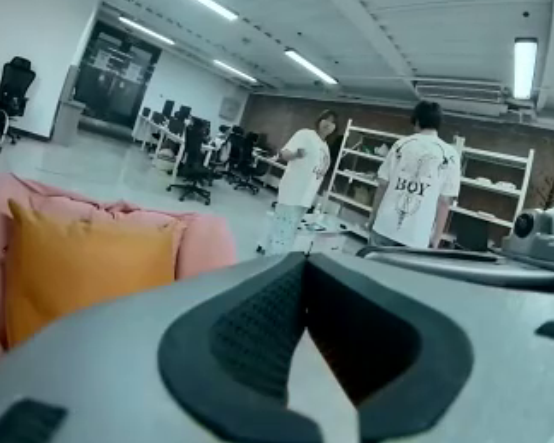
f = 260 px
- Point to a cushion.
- [81, 264]
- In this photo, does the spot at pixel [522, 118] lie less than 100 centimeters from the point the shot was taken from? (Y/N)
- N.
